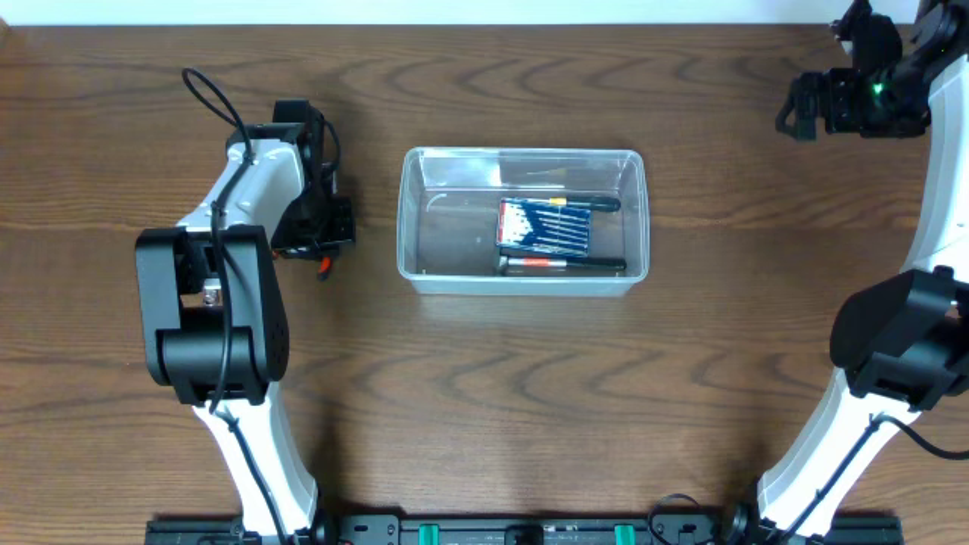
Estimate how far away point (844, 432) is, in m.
0.584
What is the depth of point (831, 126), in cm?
68.8
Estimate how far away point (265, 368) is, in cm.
52.8
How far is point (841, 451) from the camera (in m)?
0.595
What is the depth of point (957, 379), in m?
0.522
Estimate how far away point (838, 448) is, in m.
0.595
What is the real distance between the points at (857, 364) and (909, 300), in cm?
8.1
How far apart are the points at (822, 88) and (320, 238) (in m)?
0.584
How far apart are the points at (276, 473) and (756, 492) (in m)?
0.475
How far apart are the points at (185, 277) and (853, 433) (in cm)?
56.6
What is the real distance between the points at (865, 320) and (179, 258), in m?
0.534
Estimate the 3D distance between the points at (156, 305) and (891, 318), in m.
0.534
